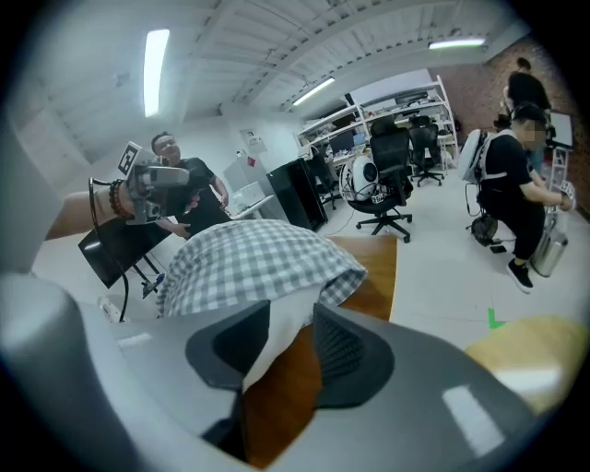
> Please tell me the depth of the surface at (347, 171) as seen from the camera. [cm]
The estimated depth of the surface at (347, 171) from the camera is 122.2 cm.
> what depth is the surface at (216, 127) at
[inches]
The surface at (216, 127) lies at roughly 80.9 in from the camera.
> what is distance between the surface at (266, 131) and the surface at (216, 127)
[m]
The segment joining the surface at (266, 131) and the surface at (216, 127) has a length of 1.134 m.
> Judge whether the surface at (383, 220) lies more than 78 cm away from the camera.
Yes
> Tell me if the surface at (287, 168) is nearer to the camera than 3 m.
Yes
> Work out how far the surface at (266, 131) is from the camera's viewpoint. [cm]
The surface at (266, 131) sits 275.9 cm from the camera.
